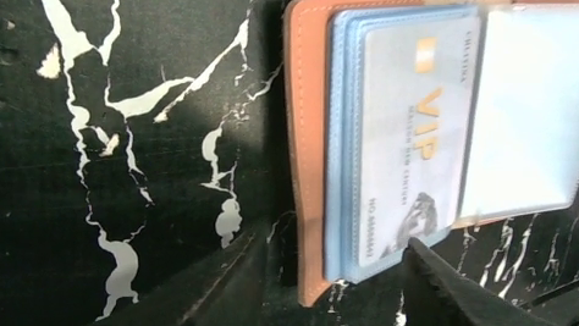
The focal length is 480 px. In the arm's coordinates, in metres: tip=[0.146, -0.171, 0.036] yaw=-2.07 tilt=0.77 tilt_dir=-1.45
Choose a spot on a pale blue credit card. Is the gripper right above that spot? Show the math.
Pale blue credit card: pixel (414, 144)
Spot straight below the gripper: (307, 227)
Gap right in the picture ≈ 0.044 m
Gap up in the picture ≈ 0.020 m
Picture right, in the arm's axes = (cos(yaw), sin(yaw)) = (cos(-2.07), sin(-2.07)) = (-0.479, -0.878)
Picture up, in the arm's axes = (-sin(yaw), cos(yaw)) = (0.878, -0.479)
Move = gap right × picture right + gap up × picture up = 0.044 × (-0.479, -0.878) + 0.020 × (0.878, -0.479) = (-0.004, -0.048) m
Target = tip + move = (0.146, -0.171) + (-0.004, -0.048) = (0.142, -0.219) m
Distance to move = √((-0.004)² + (-0.048)²) = 0.048 m
Lined up (within 0.02 m)? 0.048 ≥ 0.02, so no
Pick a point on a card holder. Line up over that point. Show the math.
Card holder: pixel (312, 132)
Spot straight below the gripper: (307, 227)
Gap right in the picture ≈ 0.003 m
Gap up in the picture ≈ 0.032 m
Picture right, in the arm's axes = (cos(yaw), sin(yaw)) = (cos(-2.07), sin(-2.07)) = (-0.479, -0.878)
Picture up, in the arm's axes = (-sin(yaw), cos(yaw)) = (0.878, -0.479)
Move = gap right × picture right + gap up × picture up = 0.003 × (-0.479, -0.878) + 0.032 × (0.878, -0.479) = (0.027, -0.018) m
Target = tip + move = (0.146, -0.171) + (0.027, -0.018) = (0.173, -0.189) m
Distance to move = √(0.027² + (-0.018)²) = 0.032 m
Lined up before the move (within 0.02 m)? 0.032 ≥ 0.02, so no
